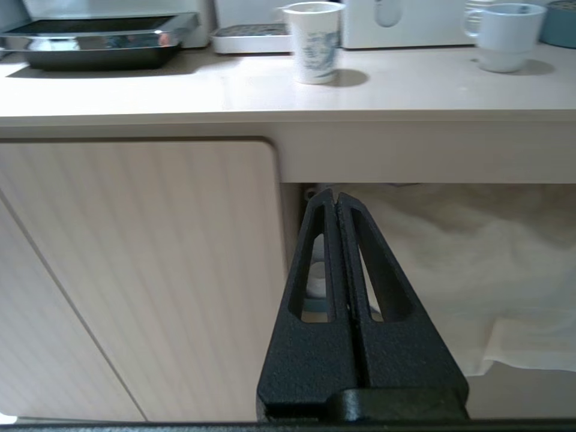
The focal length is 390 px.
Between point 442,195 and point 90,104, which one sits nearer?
point 90,104

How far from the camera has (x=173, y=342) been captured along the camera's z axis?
0.78m

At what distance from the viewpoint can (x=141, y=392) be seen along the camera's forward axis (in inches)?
36.14

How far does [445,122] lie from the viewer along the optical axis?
1.487 feet

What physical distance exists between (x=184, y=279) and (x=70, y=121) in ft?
0.95

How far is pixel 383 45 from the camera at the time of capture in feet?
2.06

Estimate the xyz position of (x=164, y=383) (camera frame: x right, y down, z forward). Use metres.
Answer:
(-0.275, 0.376, 0.884)

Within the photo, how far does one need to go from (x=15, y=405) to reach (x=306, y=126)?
1100 millimetres

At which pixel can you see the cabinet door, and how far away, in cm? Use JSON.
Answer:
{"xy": [127, 270], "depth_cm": 65.5}

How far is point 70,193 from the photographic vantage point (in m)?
0.56

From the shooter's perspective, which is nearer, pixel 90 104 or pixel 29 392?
pixel 90 104

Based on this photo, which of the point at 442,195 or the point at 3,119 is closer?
the point at 3,119

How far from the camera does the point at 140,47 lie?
1.871 feet

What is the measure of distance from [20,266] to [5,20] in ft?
1.42

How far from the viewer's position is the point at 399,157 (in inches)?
19.31

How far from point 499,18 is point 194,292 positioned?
60.2cm

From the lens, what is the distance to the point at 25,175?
551mm

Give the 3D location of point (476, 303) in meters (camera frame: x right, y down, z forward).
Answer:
(0.370, 0.170, 0.749)
